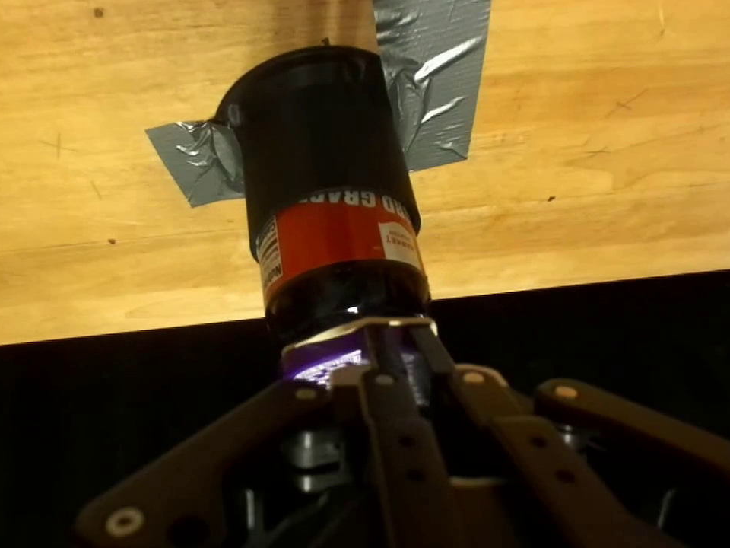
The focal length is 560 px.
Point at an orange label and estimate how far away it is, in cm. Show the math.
Pixel: (341, 236)
Edges: (257, 253), (412, 226)
Span in the image = sqrt((412 - 257)^2 + (253 - 226)^2) = 157 px
Actual span: about 6.5 cm
Distance = focal length * actual span / span in the image = 560 * 6.5 / 157 = 23.2 cm
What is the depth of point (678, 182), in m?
0.38
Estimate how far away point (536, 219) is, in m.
0.41
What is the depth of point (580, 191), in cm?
37.5
